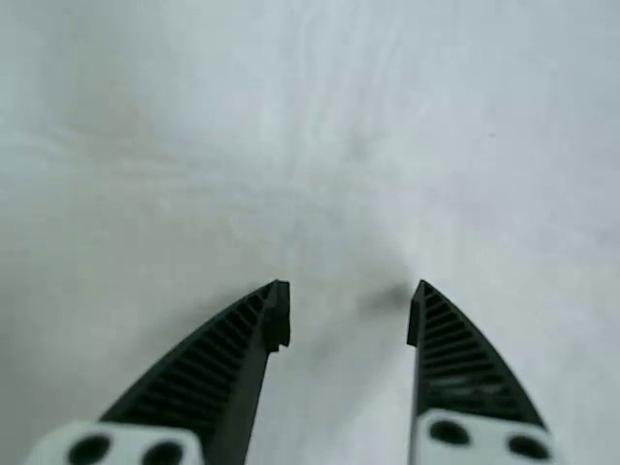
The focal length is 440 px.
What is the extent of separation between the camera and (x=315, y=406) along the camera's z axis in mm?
133

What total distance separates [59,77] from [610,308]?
17.7cm

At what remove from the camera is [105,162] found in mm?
135

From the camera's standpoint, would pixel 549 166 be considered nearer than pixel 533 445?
No

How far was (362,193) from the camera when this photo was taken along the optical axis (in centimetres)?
12.9

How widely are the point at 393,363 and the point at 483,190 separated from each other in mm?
57

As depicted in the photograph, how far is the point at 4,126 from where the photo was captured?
136mm

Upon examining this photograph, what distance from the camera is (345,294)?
131mm

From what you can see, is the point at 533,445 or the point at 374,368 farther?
the point at 374,368

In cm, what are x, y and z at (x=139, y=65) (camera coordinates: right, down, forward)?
(-5.2, -5.0, 13.3)

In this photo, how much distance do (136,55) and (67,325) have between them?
8.6cm

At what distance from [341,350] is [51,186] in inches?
4.03

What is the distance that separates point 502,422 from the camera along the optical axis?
0.074 m

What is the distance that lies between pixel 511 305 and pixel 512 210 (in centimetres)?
2.7

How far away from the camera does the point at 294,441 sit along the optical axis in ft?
0.438

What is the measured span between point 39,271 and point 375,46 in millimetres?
124

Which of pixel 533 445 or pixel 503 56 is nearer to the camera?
pixel 533 445

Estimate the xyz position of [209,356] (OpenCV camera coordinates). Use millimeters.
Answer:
(-22, 28, 98)

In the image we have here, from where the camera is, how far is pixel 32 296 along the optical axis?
0.454 ft

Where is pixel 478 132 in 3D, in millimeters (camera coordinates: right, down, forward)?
(48, -28, 126)

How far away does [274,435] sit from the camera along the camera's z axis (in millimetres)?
134
